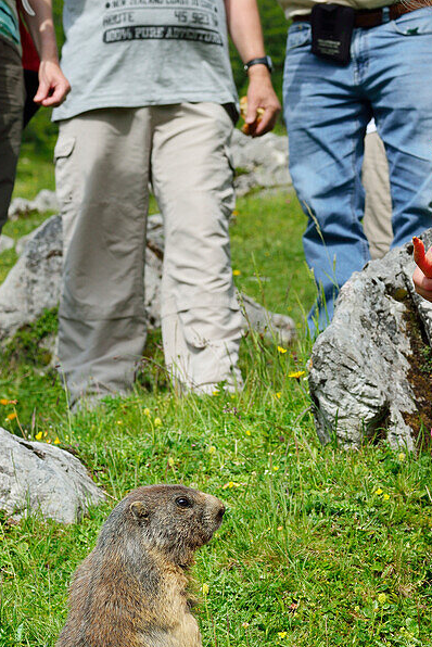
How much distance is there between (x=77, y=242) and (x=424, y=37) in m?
2.30

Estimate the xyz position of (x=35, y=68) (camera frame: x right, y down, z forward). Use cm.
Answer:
(-99, -140, 572)

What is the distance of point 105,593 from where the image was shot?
9.95ft

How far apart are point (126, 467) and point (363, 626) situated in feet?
5.17

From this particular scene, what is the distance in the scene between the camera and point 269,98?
6.05m

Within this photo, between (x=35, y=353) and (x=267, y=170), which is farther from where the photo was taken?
(x=267, y=170)

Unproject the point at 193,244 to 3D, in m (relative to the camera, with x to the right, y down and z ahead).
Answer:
(-0.13, -0.45, 5.99)

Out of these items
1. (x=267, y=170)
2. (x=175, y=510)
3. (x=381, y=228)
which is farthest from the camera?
(x=267, y=170)

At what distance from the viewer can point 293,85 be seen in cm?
558

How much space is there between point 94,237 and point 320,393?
6.29 ft

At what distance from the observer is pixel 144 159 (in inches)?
240

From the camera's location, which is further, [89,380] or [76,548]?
[89,380]

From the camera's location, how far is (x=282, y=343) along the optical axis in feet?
22.6

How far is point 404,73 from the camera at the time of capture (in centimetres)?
520

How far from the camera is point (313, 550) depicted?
4.23m

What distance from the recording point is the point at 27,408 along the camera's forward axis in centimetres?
645

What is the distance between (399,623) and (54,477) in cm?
167

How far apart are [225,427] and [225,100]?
2023mm

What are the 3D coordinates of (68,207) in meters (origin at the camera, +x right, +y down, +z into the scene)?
(-0.85, -0.67, 6.10)

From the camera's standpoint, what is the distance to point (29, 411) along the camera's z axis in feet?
20.9

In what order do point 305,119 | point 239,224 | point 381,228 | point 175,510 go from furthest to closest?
point 239,224, point 381,228, point 305,119, point 175,510

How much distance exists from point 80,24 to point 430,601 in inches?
152

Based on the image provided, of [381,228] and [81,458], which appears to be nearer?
[81,458]
